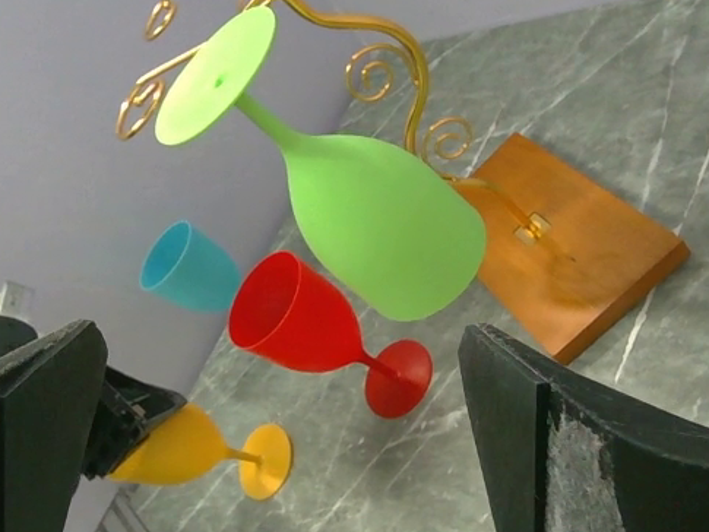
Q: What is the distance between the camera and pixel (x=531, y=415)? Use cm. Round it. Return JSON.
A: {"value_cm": 11}
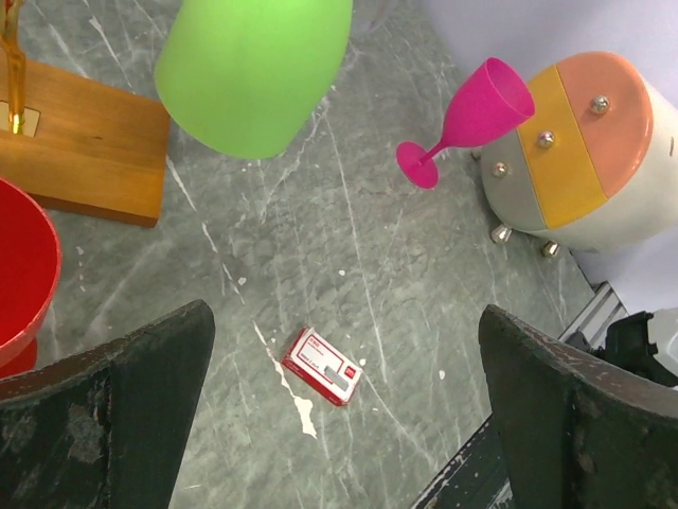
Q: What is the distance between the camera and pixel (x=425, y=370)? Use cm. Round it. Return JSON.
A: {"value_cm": 49}
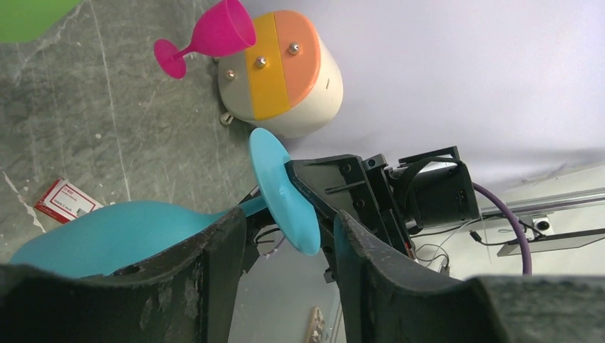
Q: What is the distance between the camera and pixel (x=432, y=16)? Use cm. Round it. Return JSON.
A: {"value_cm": 71}
